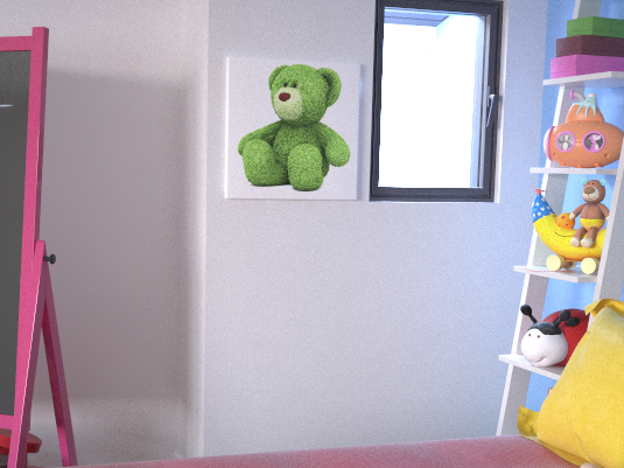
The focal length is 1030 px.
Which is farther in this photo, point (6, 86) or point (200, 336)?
point (200, 336)

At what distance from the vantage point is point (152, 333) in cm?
362

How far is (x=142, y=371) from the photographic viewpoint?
3.61 meters

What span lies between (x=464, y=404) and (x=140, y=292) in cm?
121

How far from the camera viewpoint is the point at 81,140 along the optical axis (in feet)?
11.4

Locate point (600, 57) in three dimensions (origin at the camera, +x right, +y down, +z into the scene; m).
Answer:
(0.85, -0.52, 3.15)

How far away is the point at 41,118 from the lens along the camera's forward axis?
290 centimetres

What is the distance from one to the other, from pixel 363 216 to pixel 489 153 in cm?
54

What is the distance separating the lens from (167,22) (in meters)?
3.56

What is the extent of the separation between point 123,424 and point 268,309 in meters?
0.71

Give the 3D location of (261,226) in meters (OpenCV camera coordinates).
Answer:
(-0.16, -0.02, 3.35)

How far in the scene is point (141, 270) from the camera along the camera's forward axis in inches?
141

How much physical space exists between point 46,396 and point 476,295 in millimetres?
1537

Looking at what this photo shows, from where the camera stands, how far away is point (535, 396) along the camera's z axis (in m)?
3.69

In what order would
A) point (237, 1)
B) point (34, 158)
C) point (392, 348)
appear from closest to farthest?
point (34, 158) → point (237, 1) → point (392, 348)

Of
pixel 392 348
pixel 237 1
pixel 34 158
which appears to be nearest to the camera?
pixel 34 158

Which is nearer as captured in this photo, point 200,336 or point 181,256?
point 200,336

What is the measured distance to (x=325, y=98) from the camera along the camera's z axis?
11.1 ft

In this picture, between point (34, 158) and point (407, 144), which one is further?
point (407, 144)

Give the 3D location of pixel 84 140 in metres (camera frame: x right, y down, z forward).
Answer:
(-0.77, -0.31, 3.49)

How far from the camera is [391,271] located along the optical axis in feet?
11.6

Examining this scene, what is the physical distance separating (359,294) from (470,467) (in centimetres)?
127

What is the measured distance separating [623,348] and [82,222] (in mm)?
1947
